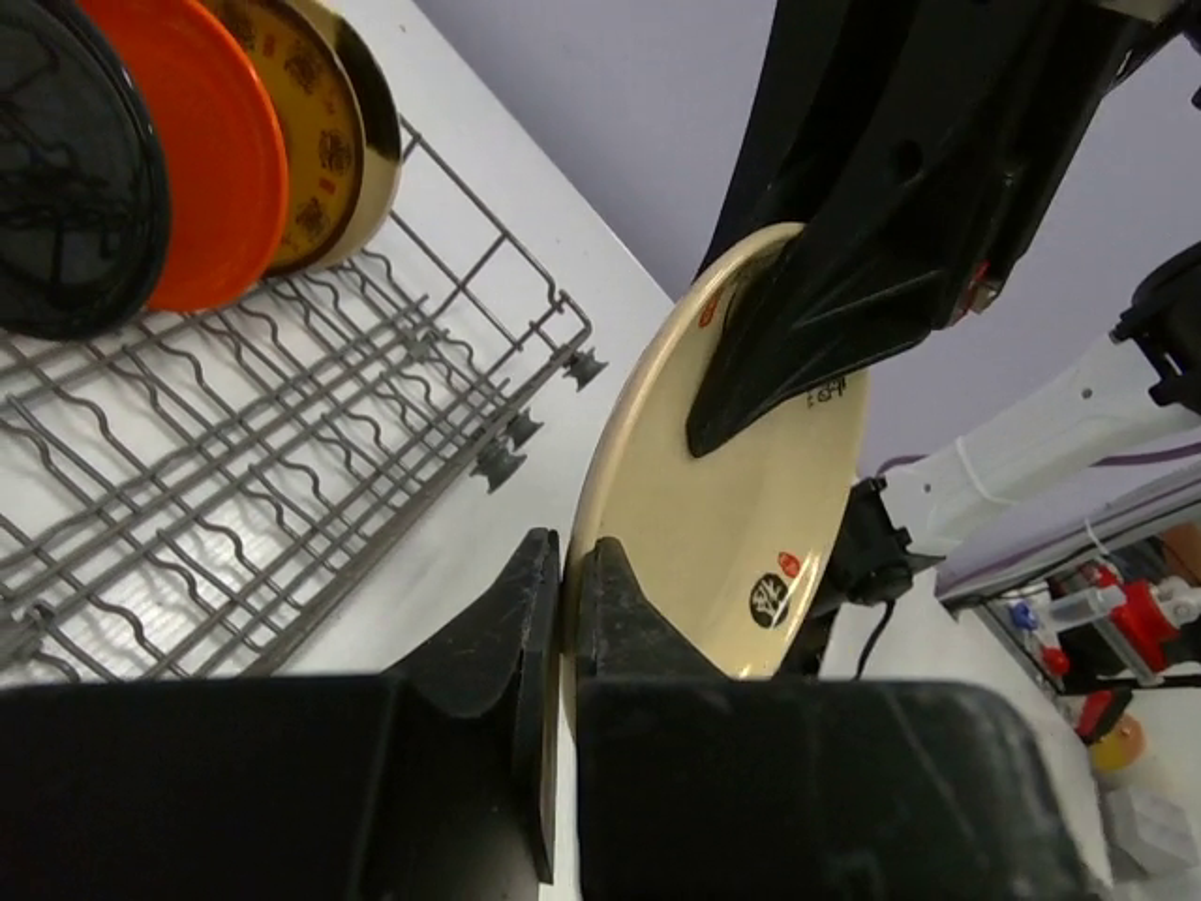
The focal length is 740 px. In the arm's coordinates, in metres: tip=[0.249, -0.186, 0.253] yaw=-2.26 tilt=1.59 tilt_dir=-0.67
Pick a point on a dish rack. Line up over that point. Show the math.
Dish rack: pixel (214, 468)
Where the gripper would land: (212, 806)
Offset right in the picture ~ -0.049 m
Offset up in the picture ~ 0.148 m
Picture right, in the arm's axes = (cos(yaw), sin(yaw)) = (cos(-2.26), sin(-2.26)) = (-0.636, -0.772)
Picture up, in the arm's axes = (-sin(yaw), cos(yaw)) = (0.772, -0.636)
Move = offset right * picture right + offset up * picture up = -0.049 * (-0.636, -0.772) + 0.148 * (0.772, -0.636) = (0.145, -0.056) m
Target = tip + move = (0.249, -0.186) + (0.145, -0.056) = (0.394, -0.242) m
Distance to move = sqrt(0.145**2 + (-0.056)**2) = 0.155 m
Lined up to begin with (within 0.02 m)? 0.155 >= 0.02, so no
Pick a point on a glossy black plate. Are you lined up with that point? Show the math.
Glossy black plate: pixel (85, 205)
Where the gripper would land: (212, 806)
Offset right in the picture ~ -0.138 m
Offset up in the picture ~ 0.184 m
Picture right, in the arm's axes = (cos(yaw), sin(yaw)) = (cos(-2.26), sin(-2.26)) = (-0.636, -0.772)
Picture up, in the arm's axes = (-sin(yaw), cos(yaw)) = (0.772, -0.636)
Move = offset right * picture right + offset up * picture up = -0.138 * (-0.636, -0.772) + 0.184 * (0.772, -0.636) = (0.230, -0.010) m
Target = tip + move = (0.249, -0.186) + (0.230, -0.010) = (0.479, -0.196) m
Distance to move = sqrt(0.230**2 + (-0.010)**2) = 0.230 m
Lined up (within 0.02 m)? 0.230 >= 0.02, so no
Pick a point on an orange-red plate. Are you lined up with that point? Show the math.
Orange-red plate: pixel (201, 89)
Where the gripper would land: (212, 806)
Offset right in the picture ~ -0.126 m
Offset up in the picture ~ 0.255 m
Picture right, in the arm's axes = (cos(yaw), sin(yaw)) = (cos(-2.26), sin(-2.26)) = (-0.636, -0.772)
Picture up, in the arm's axes = (-sin(yaw), cos(yaw)) = (0.772, -0.636)
Move = offset right * picture right + offset up * picture up = -0.126 * (-0.636, -0.772) + 0.255 * (0.772, -0.636) = (0.277, -0.065) m
Target = tip + move = (0.249, -0.186) + (0.277, -0.065) = (0.526, -0.251) m
Distance to move = sqrt(0.277**2 + (-0.065)**2) = 0.285 m
Lined up (within 0.02 m)? 0.285 >= 0.02, so no
